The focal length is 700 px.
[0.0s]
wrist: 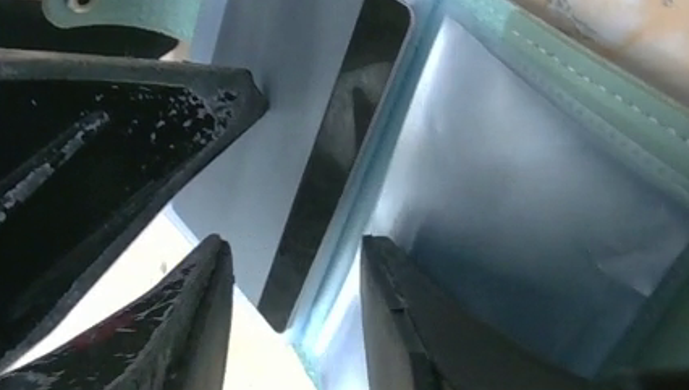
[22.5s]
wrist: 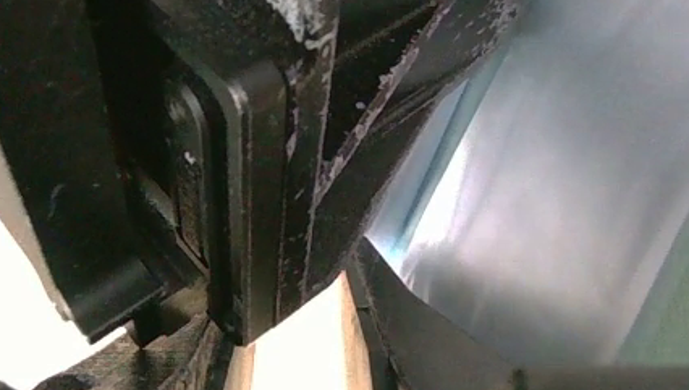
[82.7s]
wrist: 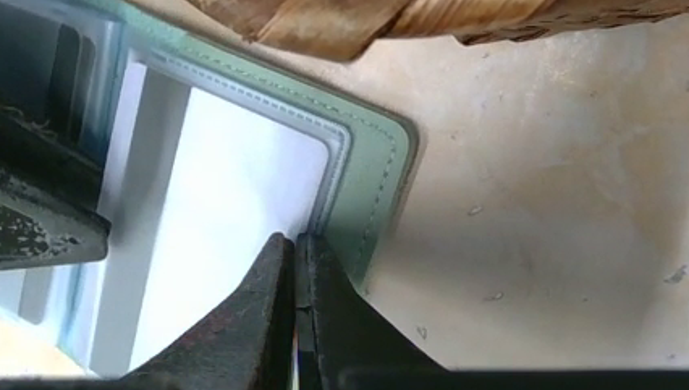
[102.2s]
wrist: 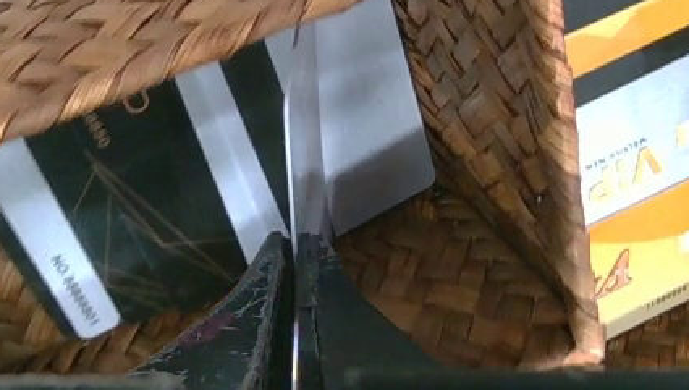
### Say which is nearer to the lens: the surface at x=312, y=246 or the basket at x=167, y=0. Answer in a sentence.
The basket at x=167, y=0 is closest.

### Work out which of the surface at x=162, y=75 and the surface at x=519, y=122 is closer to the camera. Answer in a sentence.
The surface at x=162, y=75 is in front.

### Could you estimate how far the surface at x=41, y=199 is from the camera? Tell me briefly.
Looks like 17.2 centimetres.

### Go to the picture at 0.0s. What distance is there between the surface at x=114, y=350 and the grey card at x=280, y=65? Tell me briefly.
Looks like 8.9 centimetres.

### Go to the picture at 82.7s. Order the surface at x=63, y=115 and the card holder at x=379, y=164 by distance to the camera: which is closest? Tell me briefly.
Should be the card holder at x=379, y=164.

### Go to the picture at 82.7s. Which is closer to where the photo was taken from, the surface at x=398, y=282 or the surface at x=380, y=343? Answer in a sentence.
The surface at x=380, y=343 is the nearer one.

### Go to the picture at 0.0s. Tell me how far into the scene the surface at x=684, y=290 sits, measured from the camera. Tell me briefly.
Approximately 10.0 centimetres.

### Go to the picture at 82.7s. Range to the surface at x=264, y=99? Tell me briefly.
Roughly 15.2 centimetres from the viewpoint.

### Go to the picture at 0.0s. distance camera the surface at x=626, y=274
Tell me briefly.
About 10.5 centimetres from the camera.

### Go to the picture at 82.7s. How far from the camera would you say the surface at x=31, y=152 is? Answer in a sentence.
That's 16.0 centimetres.

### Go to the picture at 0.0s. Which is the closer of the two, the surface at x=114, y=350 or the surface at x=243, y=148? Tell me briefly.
the surface at x=114, y=350

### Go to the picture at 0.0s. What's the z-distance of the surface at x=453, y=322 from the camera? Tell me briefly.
Looks like 9.7 centimetres.

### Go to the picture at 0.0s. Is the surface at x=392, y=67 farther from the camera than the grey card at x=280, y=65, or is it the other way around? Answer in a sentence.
My answer is the grey card at x=280, y=65.

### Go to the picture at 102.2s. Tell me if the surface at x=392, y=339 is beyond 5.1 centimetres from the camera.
yes

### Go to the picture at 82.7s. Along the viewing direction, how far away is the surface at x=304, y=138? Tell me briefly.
Looks like 14.8 centimetres.

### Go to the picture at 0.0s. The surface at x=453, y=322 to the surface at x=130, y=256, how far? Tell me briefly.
20.1 centimetres

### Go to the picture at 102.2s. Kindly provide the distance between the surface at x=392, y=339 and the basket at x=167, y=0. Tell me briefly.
About 6.6 centimetres, straight-line.

